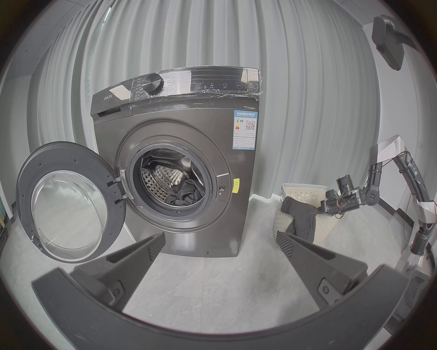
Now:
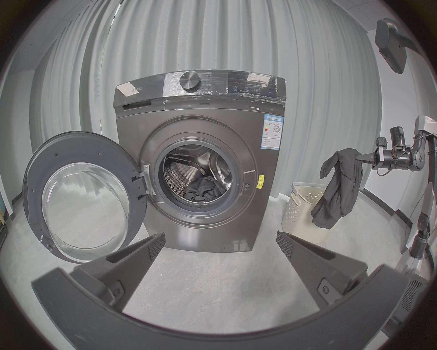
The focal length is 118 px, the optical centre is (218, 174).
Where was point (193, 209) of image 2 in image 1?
[172, 213]
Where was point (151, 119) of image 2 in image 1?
[122, 125]
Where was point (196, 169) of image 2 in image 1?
[181, 172]
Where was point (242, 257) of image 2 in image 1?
[227, 263]
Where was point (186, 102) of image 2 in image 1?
[152, 106]
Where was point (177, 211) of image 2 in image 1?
[155, 215]
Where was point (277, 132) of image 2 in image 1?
[250, 129]
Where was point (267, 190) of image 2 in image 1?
[245, 194]
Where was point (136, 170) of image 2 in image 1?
[111, 175]
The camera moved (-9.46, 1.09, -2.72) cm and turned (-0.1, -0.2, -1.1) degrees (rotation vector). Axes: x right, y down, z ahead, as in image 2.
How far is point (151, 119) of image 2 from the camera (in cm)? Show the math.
Match in image 1: (122, 125)
Lens distortion: too large to triangulate
Depth ≈ 33.3 cm
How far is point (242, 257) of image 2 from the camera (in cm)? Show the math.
Match in image 1: (227, 263)
Lens distortion: too large to triangulate
Depth ≈ 59.1 cm
